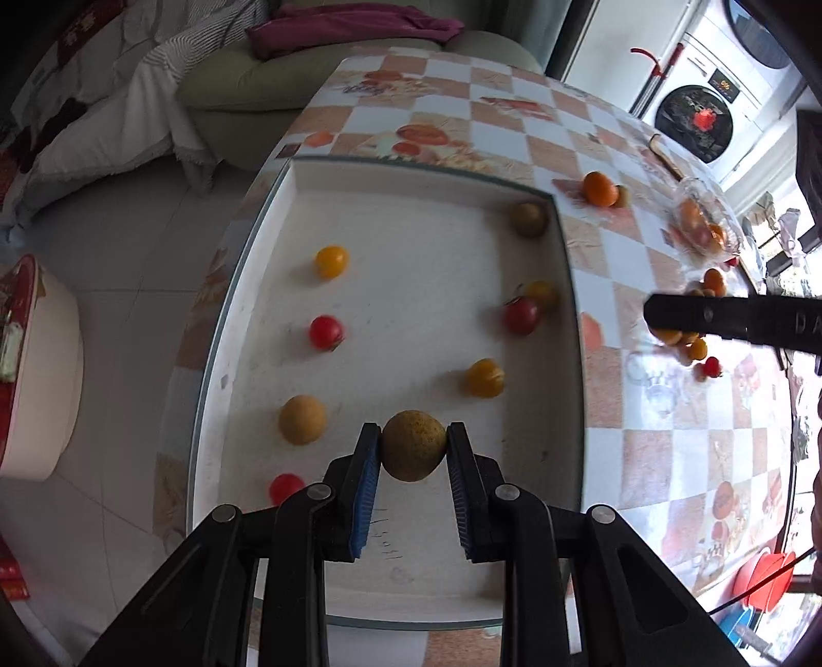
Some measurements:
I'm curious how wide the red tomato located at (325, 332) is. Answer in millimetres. 21mm
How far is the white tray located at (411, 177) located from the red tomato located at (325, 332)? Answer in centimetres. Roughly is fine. 14cm
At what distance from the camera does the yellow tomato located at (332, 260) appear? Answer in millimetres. 187mm
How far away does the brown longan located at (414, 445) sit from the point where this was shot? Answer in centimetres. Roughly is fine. 11cm
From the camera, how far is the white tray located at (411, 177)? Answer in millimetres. 215mm
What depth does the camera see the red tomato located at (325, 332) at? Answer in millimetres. 172mm
